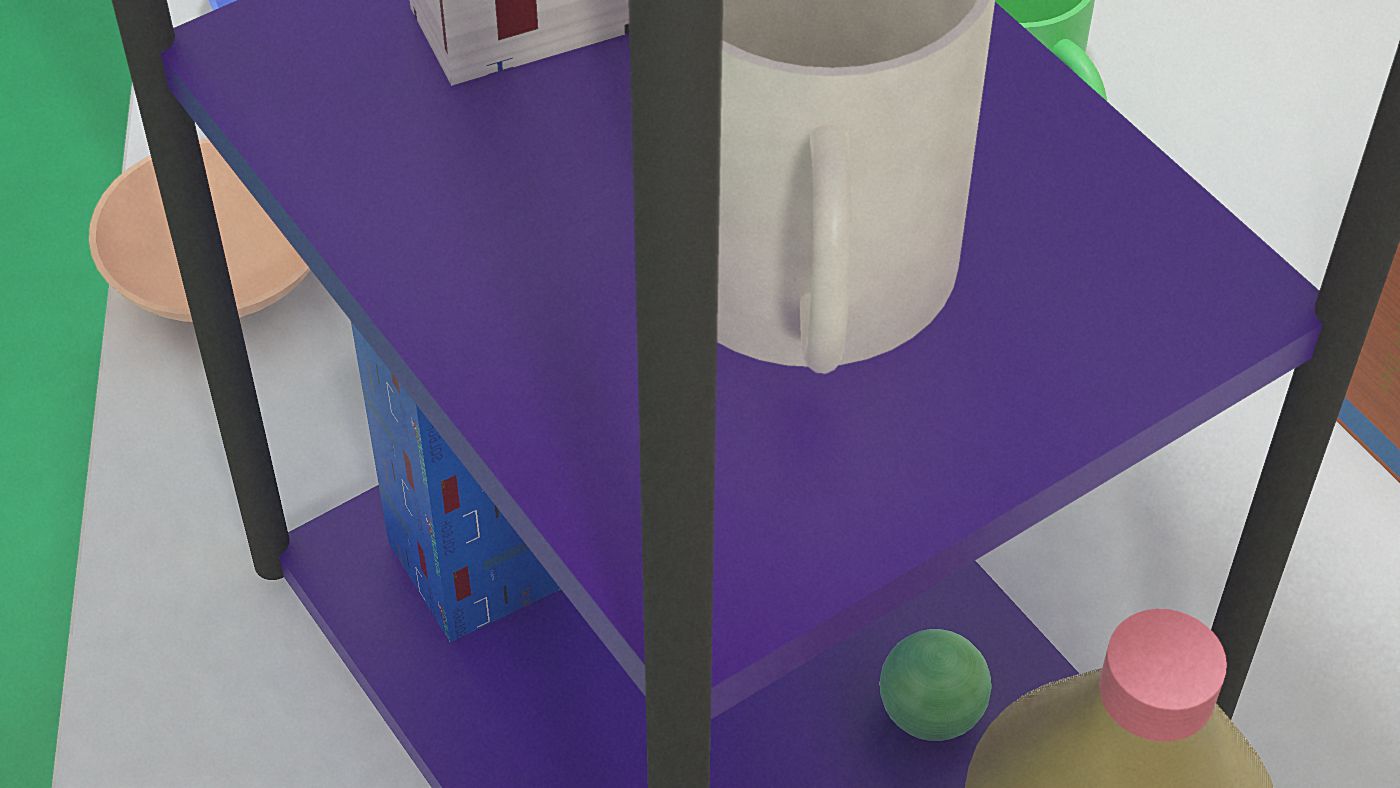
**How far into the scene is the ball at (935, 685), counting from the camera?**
Approximately 897mm

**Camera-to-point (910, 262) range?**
Approximately 657mm

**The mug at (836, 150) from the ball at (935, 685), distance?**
Approximately 351mm

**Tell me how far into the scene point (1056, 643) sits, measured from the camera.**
Approximately 974mm

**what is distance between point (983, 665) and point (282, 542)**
Approximately 290mm

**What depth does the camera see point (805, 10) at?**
Approximately 689mm

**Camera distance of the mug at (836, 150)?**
Approximately 595mm

